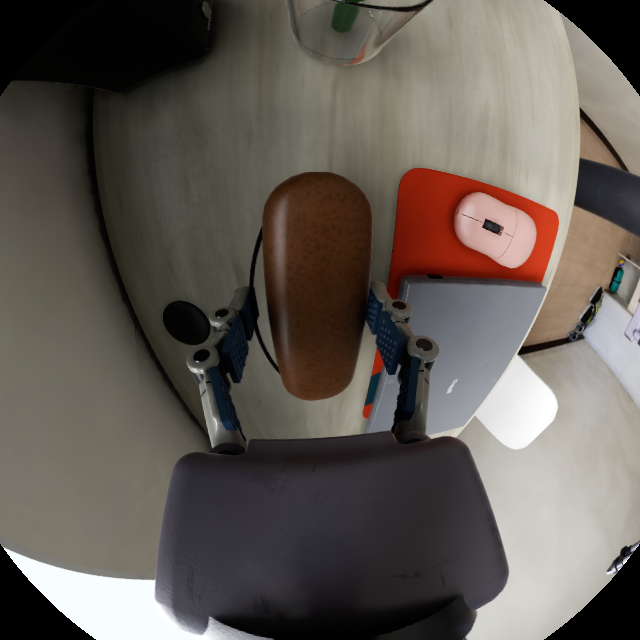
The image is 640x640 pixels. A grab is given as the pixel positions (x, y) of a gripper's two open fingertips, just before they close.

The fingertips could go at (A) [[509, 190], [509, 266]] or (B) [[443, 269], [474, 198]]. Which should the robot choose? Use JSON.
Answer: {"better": "A", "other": "finger_hits_object"}

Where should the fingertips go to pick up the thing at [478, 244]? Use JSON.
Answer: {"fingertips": [[477, 262], [502, 191]]}

